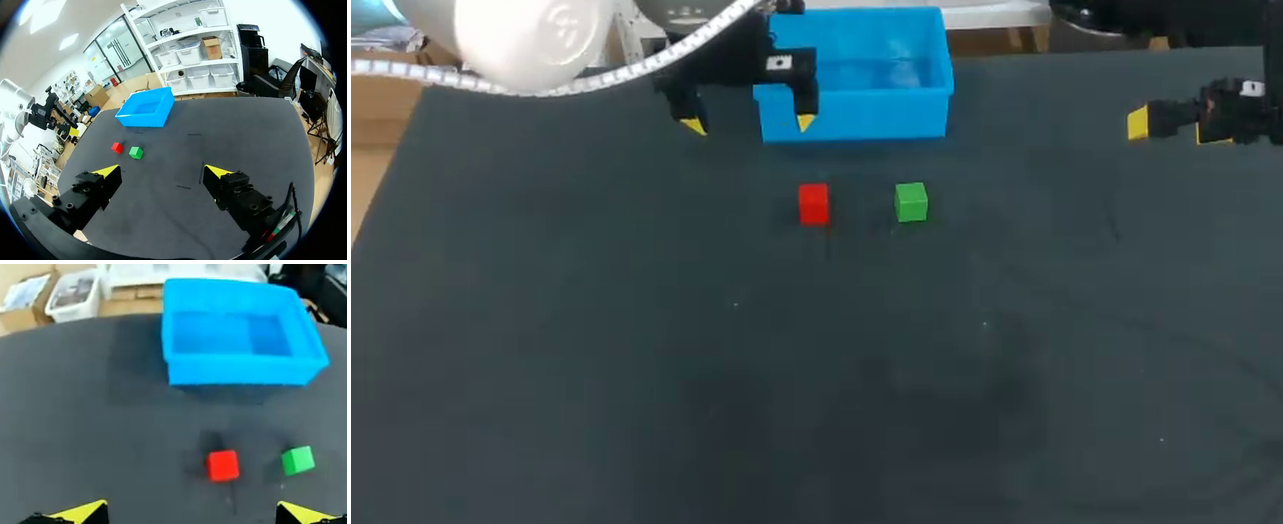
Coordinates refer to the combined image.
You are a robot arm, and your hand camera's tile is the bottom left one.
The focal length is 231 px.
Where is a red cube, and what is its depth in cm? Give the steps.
Position in the image: (224, 467)
Edges: (207, 466), (239, 466)
Size in pixels = 239 - 207 = 32 px
Real size ≈ 3.7 cm
Depth = focal length × real size / size in pixels = 231 × 3.7 / 32 = 26.7 cm
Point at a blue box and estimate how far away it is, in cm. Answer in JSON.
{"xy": [242, 369], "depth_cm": 29.2}
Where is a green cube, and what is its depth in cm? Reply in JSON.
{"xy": [299, 460], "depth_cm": 26.7}
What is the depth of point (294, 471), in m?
0.267
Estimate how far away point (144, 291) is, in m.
1.335
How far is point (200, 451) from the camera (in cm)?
29.0
